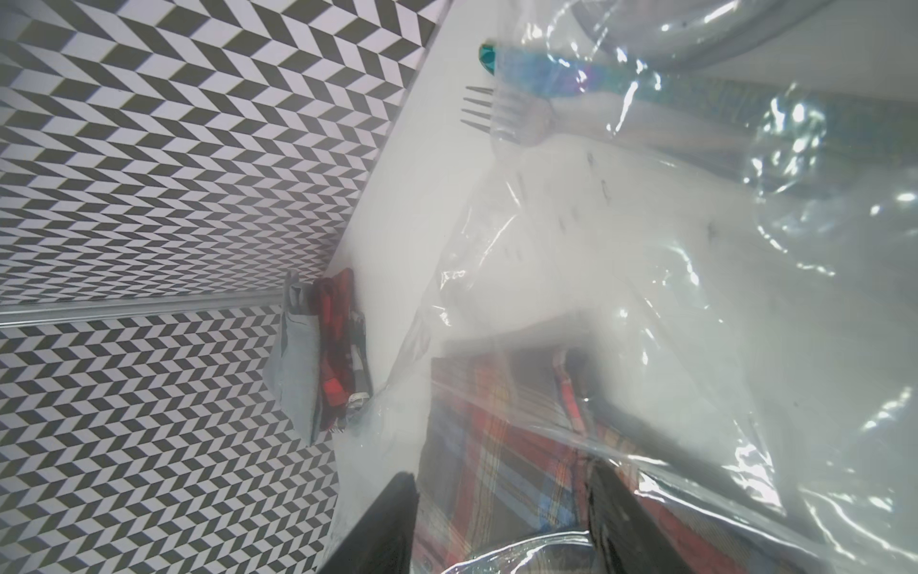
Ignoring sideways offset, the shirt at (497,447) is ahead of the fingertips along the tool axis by 3.4 in.
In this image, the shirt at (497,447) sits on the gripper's right.
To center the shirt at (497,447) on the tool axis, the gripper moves 0.8 in to the right and 3.7 in down.
